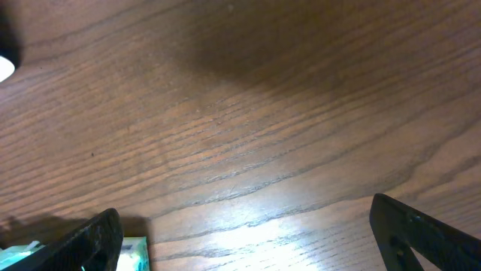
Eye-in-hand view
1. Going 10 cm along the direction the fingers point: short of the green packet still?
no
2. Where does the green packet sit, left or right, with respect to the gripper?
I'd say left.
